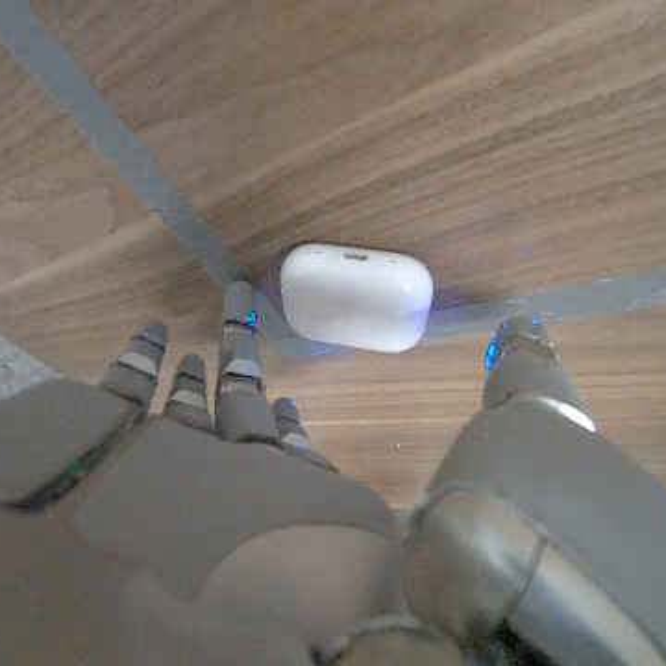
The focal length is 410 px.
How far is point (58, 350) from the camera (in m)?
0.300
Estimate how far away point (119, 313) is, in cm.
24.1
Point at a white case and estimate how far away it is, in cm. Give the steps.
Location: (356, 289)
Edge pixels: (282, 284), (430, 309)
Apparent span = sqrt((430 - 282)^2 + (309 - 284)^2) = 150 px
Real span: about 5.7 cm
Distance from the camera = focal length * real span / apparent span = 410 * 5.7 / 150 = 15.6 cm
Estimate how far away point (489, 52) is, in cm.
10.3
